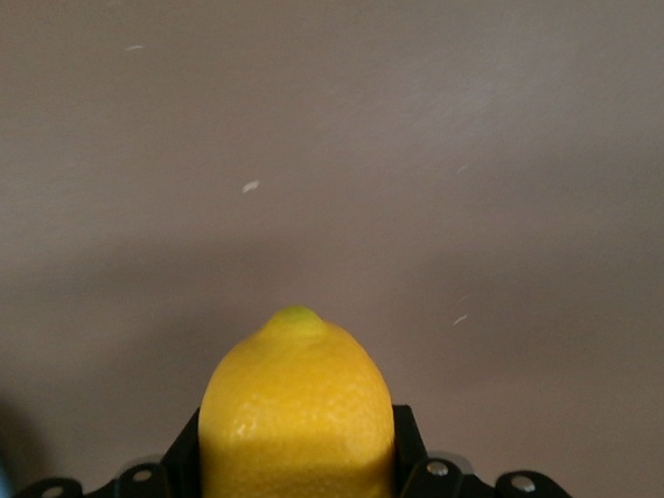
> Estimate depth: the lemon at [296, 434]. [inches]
4.4 in
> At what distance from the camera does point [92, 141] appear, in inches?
10.3 in
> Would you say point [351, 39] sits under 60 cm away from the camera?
Yes
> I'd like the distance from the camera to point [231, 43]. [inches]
10.3 in
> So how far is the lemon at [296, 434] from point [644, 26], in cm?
31.4 cm
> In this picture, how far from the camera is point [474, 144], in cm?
27.8 cm
